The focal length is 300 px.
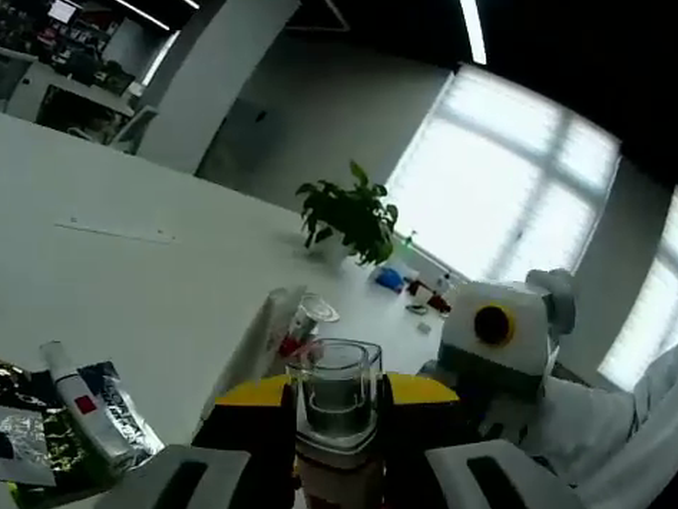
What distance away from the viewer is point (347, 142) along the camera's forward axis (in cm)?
286.2

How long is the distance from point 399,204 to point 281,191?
1280 mm

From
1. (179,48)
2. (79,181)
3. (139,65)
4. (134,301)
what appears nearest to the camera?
(134,301)

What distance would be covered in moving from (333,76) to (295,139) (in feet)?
2.865

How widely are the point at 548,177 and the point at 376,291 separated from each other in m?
1.980

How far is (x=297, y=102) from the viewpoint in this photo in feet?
10.518

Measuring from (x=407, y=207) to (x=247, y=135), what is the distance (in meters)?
2.241

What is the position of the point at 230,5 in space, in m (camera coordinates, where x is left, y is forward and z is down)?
(1.050, 2.032, -2.368)

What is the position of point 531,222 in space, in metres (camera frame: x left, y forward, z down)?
(-1.542, 2.076, -0.230)

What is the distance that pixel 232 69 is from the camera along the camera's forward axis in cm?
254.5

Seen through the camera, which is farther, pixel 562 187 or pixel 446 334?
pixel 562 187

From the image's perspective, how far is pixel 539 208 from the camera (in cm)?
204.4

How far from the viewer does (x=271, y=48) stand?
3.593 metres

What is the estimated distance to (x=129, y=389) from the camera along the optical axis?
0.224 m

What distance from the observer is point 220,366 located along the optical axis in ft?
1.126

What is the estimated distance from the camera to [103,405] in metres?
0.182

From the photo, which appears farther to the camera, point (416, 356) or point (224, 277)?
point (416, 356)

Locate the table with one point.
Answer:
[86,280]
